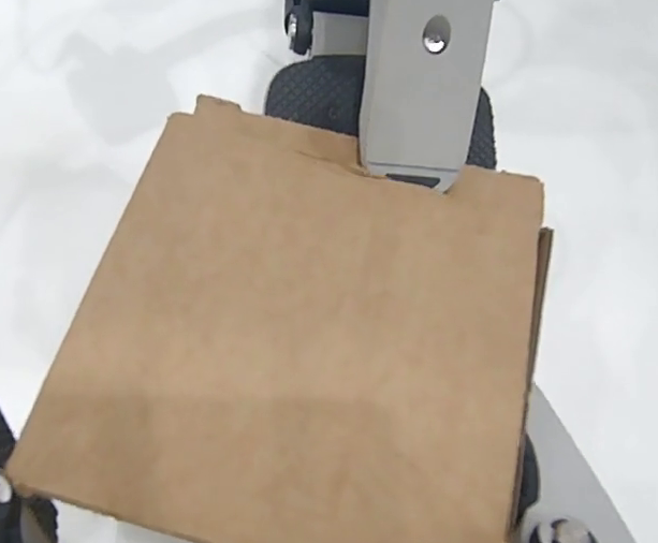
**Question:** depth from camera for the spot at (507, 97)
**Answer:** Around 10.1 in.

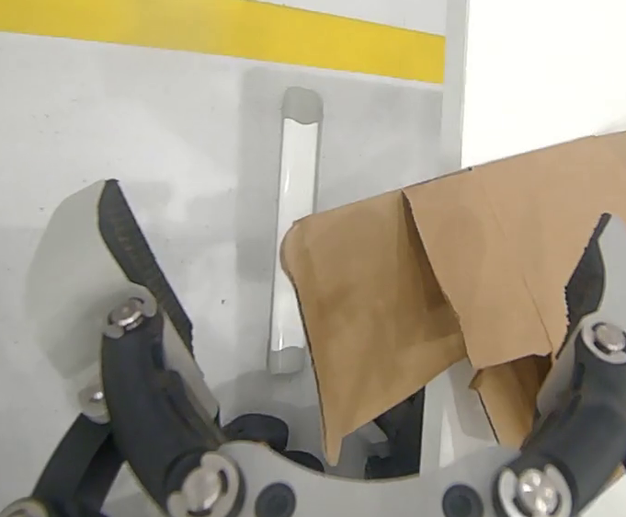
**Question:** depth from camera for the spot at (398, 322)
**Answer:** Around 6.3 in.

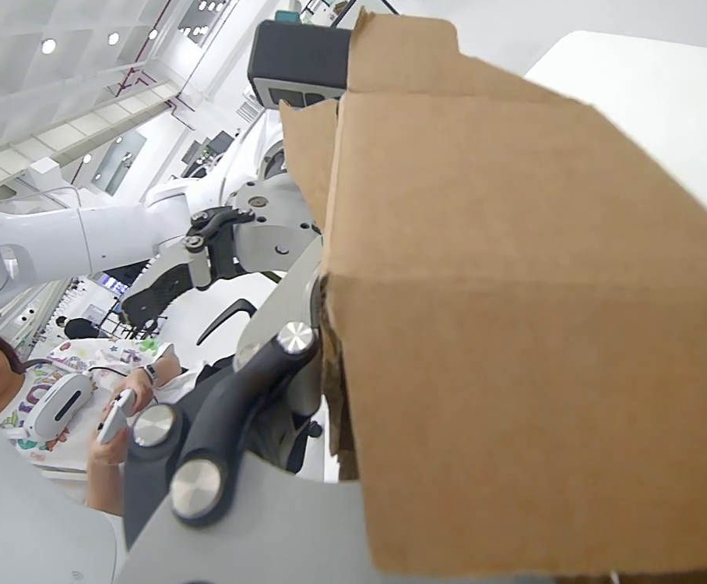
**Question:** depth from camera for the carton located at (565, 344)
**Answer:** Around 2.5 in.

